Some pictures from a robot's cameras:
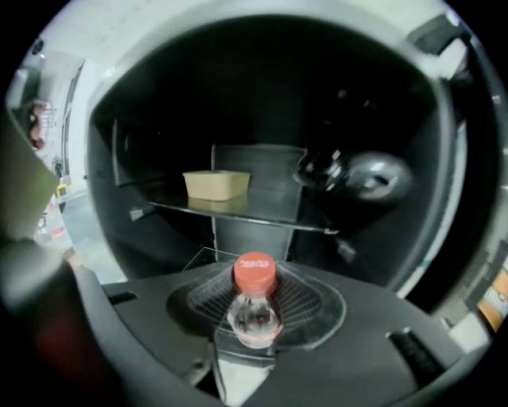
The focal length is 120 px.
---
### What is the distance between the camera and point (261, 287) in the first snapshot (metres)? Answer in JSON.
{"answer_m": 0.074}

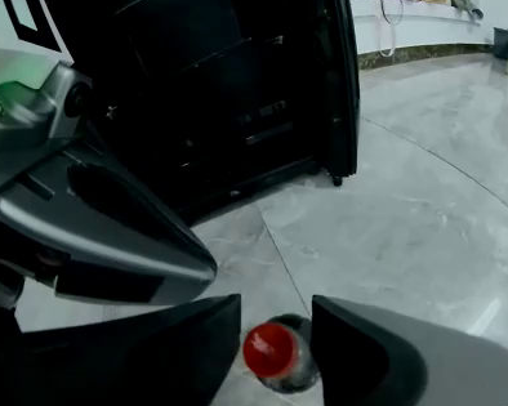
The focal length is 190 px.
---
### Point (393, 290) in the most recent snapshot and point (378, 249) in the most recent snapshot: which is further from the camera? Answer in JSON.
{"answer": "point (378, 249) in the most recent snapshot"}

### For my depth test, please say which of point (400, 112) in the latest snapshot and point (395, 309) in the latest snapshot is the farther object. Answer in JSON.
{"answer": "point (400, 112) in the latest snapshot"}

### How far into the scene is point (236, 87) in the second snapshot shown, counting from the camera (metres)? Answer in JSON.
{"answer_m": 0.306}

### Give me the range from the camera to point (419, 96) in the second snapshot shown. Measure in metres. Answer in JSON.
{"answer_m": 0.527}

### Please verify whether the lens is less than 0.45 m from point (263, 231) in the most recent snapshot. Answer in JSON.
{"answer": true}

